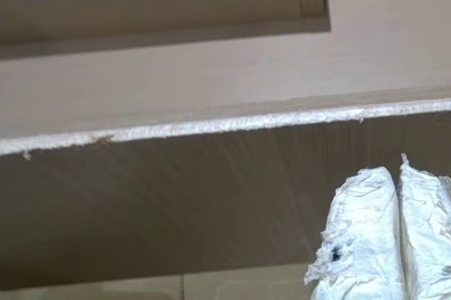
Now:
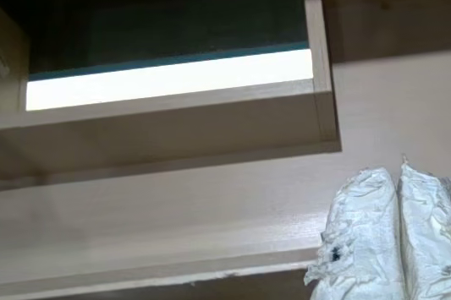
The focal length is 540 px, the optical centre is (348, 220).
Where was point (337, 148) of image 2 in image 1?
[324, 27]
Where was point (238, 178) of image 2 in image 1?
[179, 65]
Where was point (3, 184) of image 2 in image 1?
out of view
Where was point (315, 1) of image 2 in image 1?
out of view
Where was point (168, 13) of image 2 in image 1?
out of view
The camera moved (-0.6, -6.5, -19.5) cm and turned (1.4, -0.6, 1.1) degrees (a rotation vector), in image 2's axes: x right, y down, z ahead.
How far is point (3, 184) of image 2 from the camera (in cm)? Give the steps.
Match in image 1: out of view, so can't triangulate
Estimated depth ≈ 64.0 cm
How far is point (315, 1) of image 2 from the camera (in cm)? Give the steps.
Match in image 1: out of view, so can't triangulate
Estimated depth ≈ 57.3 cm
